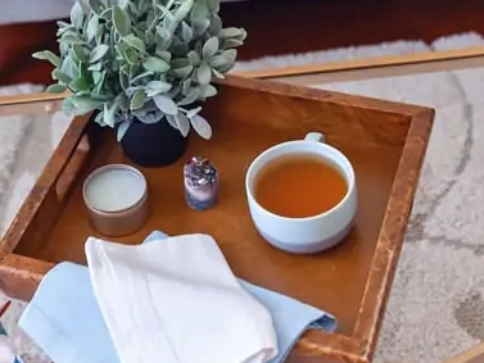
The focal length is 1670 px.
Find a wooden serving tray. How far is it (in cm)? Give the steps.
Location: (229, 221)
Edge pixels: (25, 205), (406, 217)
Apparent span = √((406 − 25)² + (217 − 205)²) = 381 px
Real span ≈ 38.4 cm
Distance from the camera = focal length × real span ÷ apparent span = 1670 × 38.4 ÷ 381 = 168.3 cm
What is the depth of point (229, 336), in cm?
153.6
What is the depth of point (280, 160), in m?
1.667
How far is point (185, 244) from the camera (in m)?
1.632
